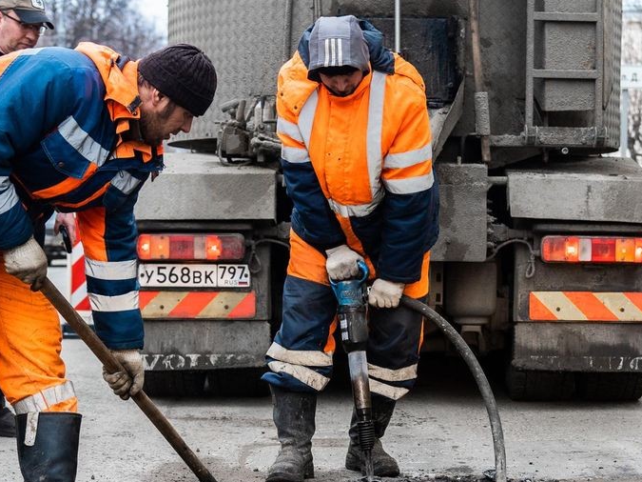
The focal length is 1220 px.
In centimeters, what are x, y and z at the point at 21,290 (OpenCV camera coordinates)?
(-92, 15, 380)

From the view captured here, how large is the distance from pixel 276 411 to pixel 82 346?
16.1 ft

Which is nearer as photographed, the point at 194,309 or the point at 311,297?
the point at 311,297

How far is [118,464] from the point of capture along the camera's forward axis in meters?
4.93

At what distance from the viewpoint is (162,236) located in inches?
243

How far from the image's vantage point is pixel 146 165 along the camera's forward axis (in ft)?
12.3

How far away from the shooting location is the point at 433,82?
6300 millimetres

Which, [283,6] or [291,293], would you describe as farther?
[283,6]

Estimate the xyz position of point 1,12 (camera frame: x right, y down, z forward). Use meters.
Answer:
(-1.37, -0.98, 5.31)

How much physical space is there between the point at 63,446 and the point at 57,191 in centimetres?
78

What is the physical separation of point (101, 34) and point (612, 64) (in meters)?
22.5

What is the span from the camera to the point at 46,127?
11.6ft

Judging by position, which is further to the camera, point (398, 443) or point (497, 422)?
point (398, 443)

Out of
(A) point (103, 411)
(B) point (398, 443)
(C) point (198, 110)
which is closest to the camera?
(C) point (198, 110)

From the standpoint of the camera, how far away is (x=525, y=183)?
6.04 meters

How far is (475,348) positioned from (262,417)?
50.8 inches

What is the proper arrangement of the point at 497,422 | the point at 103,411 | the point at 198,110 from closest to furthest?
the point at 198,110 → the point at 497,422 → the point at 103,411

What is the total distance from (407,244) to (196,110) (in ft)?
4.04

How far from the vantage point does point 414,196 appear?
454 cm

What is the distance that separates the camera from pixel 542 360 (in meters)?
6.17

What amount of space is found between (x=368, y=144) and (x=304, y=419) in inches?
45.0

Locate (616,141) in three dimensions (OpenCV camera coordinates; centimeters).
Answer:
(159, -54, 655)

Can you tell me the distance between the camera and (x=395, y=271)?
4660 millimetres
